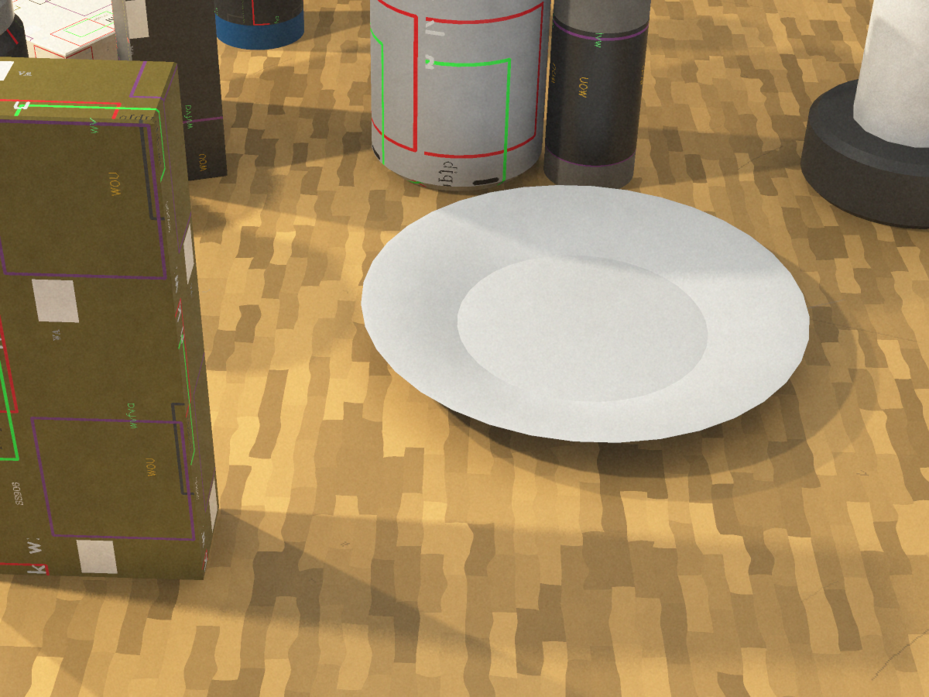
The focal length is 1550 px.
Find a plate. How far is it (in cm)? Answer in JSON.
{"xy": [585, 314], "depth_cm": 67.6}
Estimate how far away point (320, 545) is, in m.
0.562
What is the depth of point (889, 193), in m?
0.735
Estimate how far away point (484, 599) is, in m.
0.542
